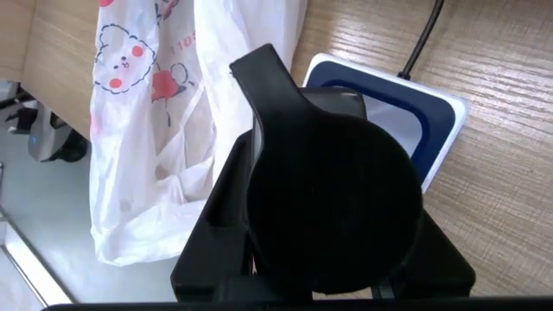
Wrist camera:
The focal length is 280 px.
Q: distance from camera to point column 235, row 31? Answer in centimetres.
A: 18.9 cm
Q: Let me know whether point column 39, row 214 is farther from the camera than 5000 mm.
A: no
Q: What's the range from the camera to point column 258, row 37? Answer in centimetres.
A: 19.7 cm
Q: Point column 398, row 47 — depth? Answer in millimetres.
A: 211 mm
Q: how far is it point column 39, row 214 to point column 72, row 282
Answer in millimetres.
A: 603 mm
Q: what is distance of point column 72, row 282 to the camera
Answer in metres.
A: 1.740 m
